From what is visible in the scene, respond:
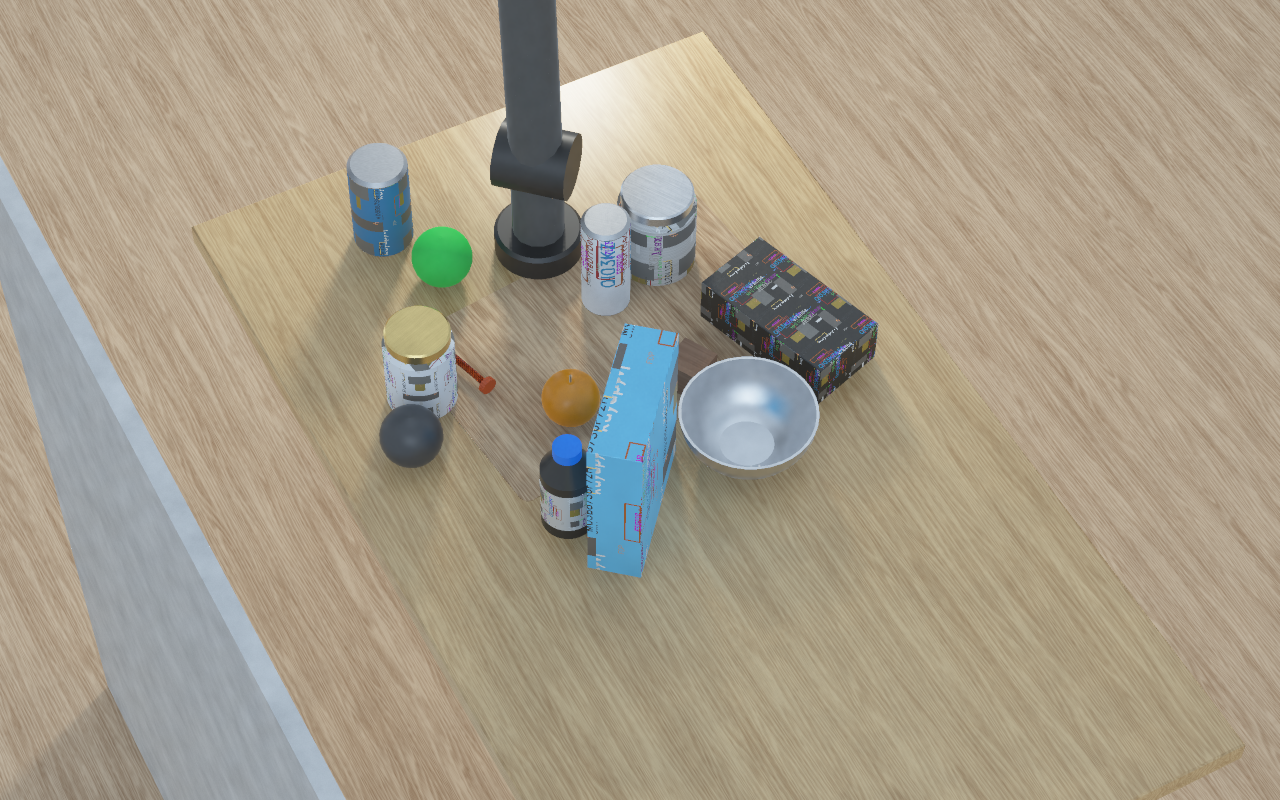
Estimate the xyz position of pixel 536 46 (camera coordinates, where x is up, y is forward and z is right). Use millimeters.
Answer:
(354, 2879, -104)

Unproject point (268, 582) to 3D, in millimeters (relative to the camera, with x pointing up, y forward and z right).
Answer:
(-248, 3905, -504)

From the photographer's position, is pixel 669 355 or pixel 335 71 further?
pixel 335 71

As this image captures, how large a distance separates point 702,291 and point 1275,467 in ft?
4.16

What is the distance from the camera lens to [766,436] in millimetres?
3030

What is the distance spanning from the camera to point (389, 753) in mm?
3746

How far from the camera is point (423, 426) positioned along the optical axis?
2.96 metres

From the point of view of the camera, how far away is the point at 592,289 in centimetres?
309.5

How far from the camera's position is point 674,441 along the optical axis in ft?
9.83

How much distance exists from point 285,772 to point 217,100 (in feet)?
6.74

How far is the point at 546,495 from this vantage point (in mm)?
2908

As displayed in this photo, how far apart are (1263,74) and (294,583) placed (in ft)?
5.68

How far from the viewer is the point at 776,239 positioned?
319.9 cm

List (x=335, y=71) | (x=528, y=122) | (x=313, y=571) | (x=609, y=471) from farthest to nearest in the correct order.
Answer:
(x=335, y=71) → (x=313, y=571) → (x=528, y=122) → (x=609, y=471)

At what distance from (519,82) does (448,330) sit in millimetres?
266

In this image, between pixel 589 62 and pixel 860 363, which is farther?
pixel 589 62

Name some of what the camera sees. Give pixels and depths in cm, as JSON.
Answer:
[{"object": "jar", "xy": [660, 223], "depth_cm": 307.1}, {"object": "ball", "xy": [441, 257], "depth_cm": 310.3}]

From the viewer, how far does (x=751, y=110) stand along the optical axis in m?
3.32
